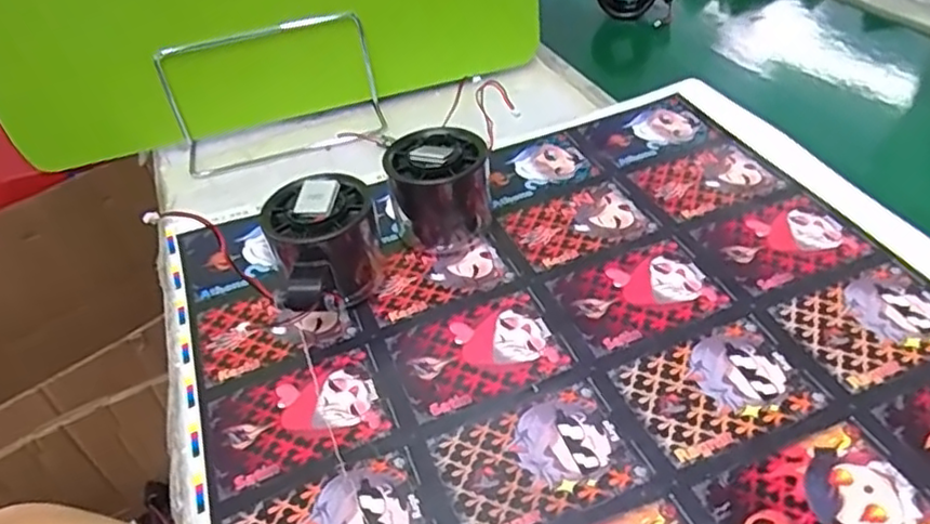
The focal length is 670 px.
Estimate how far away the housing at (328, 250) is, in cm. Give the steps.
Edge pixels: (323, 173), (322, 310)
Actual size: about 7.3 cm
Apparent size = sqrt((323 - 322)^2 + (310 - 173)^2) = 137 px
Distance = focal length * actual size / apparent size = 670 * 7.3 / 137 = 35.7 cm
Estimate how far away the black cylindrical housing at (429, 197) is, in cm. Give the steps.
Edge pixels: (434, 127), (434, 253)
Actual size: about 7.4 cm
Apparent size = 253 - 127 = 126 px
Distance = focal length * actual size / apparent size = 670 * 7.4 / 126 = 39.3 cm
